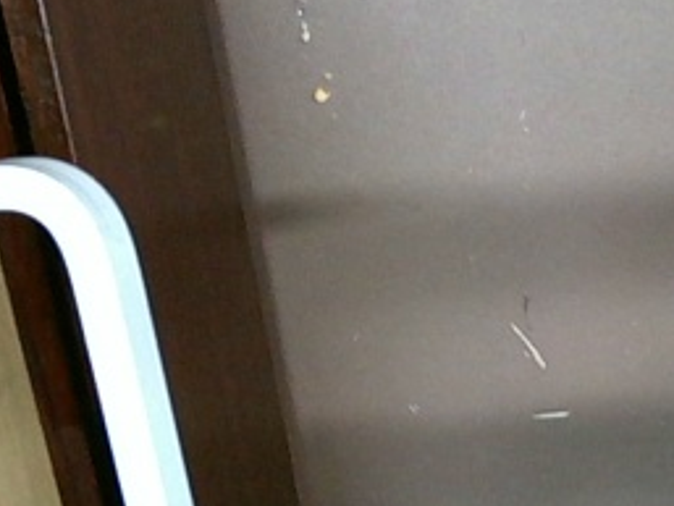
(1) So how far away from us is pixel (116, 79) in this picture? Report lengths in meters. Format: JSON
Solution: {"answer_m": 0.232}
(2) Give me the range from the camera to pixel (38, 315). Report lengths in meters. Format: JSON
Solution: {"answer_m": 0.190}
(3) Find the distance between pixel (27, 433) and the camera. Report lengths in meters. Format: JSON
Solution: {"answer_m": 0.183}
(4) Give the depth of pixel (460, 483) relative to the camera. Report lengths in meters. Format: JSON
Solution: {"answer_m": 0.331}
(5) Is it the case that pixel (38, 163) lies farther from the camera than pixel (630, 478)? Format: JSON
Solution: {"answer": false}
